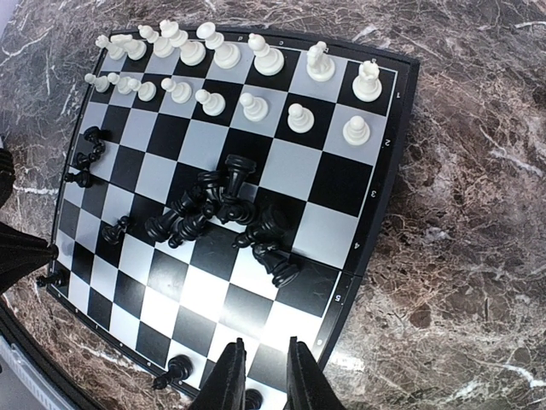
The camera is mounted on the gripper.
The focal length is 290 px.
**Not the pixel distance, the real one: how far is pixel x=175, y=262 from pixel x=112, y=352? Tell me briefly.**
About 14.3cm, straight-line.

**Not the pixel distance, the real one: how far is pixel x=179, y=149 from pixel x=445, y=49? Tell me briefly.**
About 20.6cm, straight-line.

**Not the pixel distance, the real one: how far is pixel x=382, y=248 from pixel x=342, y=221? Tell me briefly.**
About 3.6cm, straight-line.

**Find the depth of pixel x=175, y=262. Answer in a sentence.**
It's roughly 19.7cm from the lens.

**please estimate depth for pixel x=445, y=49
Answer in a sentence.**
Pixel x=445, y=49 sits about 16.2cm away.

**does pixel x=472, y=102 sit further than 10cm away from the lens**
yes

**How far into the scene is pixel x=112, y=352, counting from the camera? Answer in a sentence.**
It's roughly 23.8cm from the lens.

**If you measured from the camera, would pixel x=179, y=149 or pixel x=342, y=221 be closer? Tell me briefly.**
Pixel x=342, y=221, it seems.

